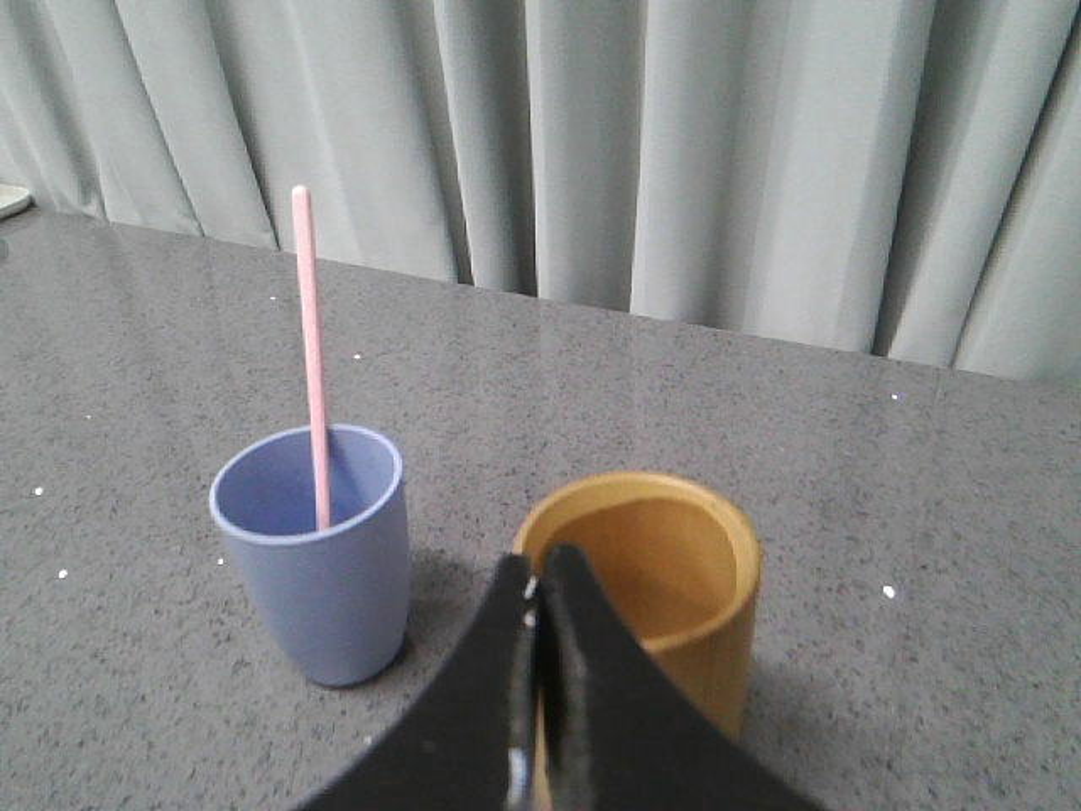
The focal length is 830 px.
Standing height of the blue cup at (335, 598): 10.7cm
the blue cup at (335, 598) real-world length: 11.8cm
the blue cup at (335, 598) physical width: 7.0cm
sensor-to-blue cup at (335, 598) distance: 33.8cm
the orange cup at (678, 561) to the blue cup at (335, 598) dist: 13.9cm
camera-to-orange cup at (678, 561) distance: 31.0cm
